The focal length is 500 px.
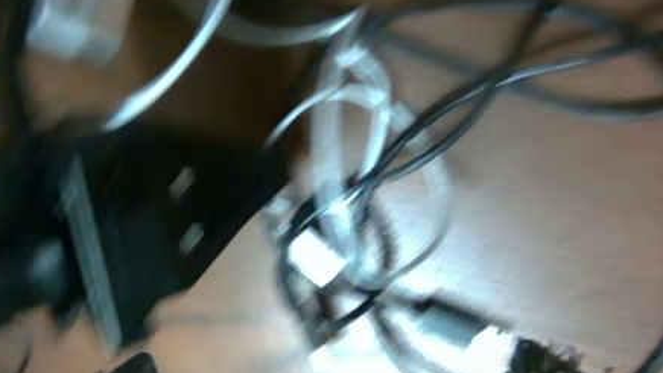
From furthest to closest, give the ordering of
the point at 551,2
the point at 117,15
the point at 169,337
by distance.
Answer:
the point at 169,337
the point at 551,2
the point at 117,15

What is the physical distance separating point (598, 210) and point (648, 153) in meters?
0.028

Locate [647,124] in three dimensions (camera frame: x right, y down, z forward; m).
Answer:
(0.119, -0.023, 0.189)

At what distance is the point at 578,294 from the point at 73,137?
20.3cm

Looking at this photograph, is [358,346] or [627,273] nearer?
[627,273]

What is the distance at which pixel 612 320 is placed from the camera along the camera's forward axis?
0.210m

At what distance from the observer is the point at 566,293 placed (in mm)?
214

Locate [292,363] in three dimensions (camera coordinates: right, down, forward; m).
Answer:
(-0.022, 0.099, 0.272)

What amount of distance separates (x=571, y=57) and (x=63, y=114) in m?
0.264

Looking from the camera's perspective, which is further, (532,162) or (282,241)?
(282,241)

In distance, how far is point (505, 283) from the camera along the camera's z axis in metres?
0.222

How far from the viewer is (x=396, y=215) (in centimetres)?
23.1

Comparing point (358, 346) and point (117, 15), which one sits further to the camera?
point (358, 346)

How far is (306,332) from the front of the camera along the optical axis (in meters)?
0.264

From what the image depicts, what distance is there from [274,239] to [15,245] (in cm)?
13.5

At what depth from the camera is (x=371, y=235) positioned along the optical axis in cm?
23.8

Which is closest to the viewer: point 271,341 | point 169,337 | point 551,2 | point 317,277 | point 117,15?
point 117,15

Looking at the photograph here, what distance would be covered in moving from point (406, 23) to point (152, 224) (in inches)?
5.16

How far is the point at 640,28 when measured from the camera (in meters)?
0.183

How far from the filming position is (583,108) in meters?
0.196

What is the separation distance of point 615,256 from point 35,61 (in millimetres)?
314

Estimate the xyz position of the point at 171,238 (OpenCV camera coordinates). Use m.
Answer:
(-0.053, 0.017, 0.162)

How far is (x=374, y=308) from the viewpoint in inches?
9.71
